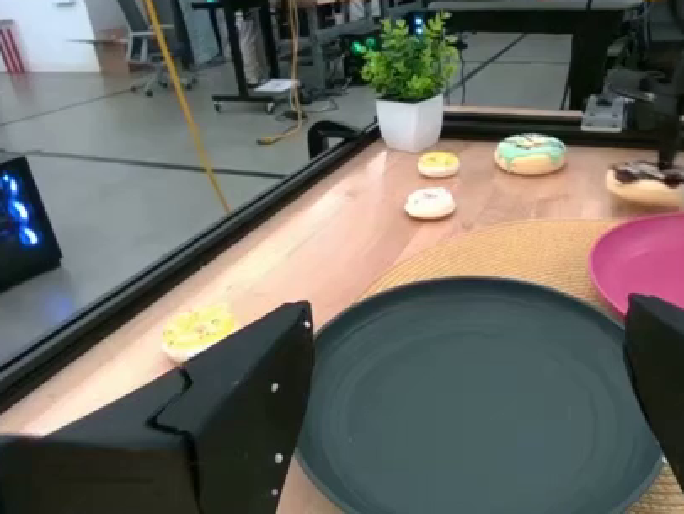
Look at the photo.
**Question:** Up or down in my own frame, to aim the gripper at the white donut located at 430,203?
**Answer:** down

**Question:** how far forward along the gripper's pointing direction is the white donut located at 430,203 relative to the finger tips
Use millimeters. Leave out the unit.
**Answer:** 416

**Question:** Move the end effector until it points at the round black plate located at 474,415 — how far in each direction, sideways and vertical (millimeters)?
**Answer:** 21 right; 143 down

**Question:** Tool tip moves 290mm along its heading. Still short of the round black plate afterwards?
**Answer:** No

